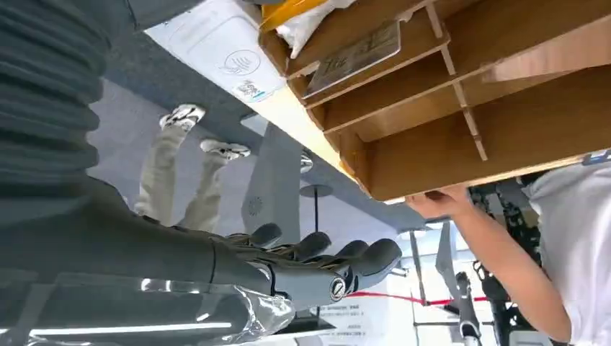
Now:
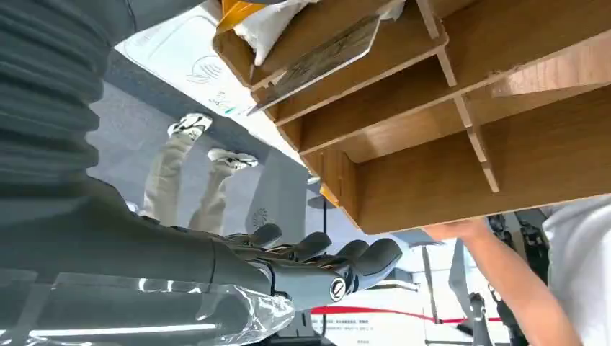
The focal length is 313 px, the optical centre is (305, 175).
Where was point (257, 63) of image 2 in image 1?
[293, 57]
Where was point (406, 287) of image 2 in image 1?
[395, 273]
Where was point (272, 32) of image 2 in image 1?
[306, 32]
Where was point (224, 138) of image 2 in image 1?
[216, 129]
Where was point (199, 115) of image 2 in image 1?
[192, 106]
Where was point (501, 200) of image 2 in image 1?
[490, 166]
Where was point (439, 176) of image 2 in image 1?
[438, 149]
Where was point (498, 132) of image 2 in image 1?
[487, 112]
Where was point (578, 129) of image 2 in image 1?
[548, 108]
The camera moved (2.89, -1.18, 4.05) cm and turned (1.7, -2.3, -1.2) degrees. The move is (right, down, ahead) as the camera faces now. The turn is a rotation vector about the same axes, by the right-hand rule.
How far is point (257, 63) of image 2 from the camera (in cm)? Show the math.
Same point in image 1: (293, 57)
Lens distortion: small
Without the rotation = (293, 57) rotated by (-1.7, 2.3, 1.2) degrees = (308, 67)
Shift in x = 308 - 257 = 51 px
Pixels from centre = 308 - 305 = 3 px
Depth = (focal length · move right - pixels from centre · move ahead) / shift = (313 · 2.89 - 3 · 4.05) / 51 = (904.57 - 12.15) / 51 = 892.42 / 51 = 17.5 cm
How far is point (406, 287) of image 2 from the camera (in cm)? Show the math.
Same point in image 1: (395, 273)
Lens distortion: small
Without the rotation = (395, 273) rotated by (-1.7, 2.3, 1.2) degrees = (408, 287)
Shift in x = 408 - 406 = 2 px, too small to triangulate
Depth ≈ 521.5 cm
